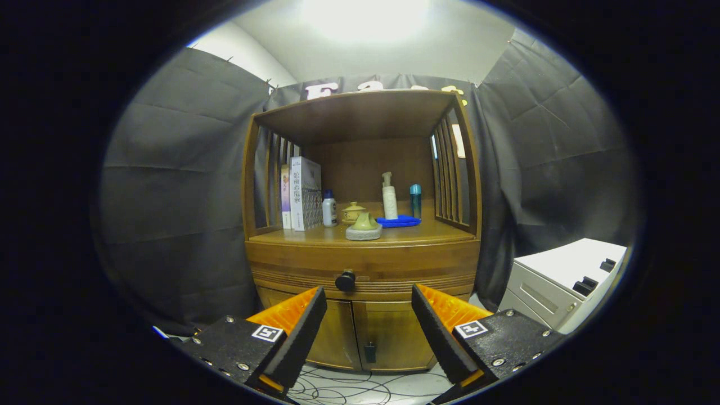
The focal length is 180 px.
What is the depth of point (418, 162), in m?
0.77
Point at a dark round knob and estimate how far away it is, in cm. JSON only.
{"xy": [346, 280], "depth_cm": 34.0}
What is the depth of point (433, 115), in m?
0.49
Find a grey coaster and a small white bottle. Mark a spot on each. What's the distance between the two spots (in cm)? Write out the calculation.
Grey coaster: at (353, 234), depth ~ 42.2 cm
Small white bottle: at (328, 203), depth ~ 67.7 cm
Difference in the image plane ~ 14.3 cm
Depth difference = 67.7 - 42.2 = 25.5 cm
Distance = sqrt(difference in the image plane**2 + depth difference**2) = sqrt(14.3**2 + 25.5**2) = 29.2 cm
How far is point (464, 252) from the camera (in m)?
0.34
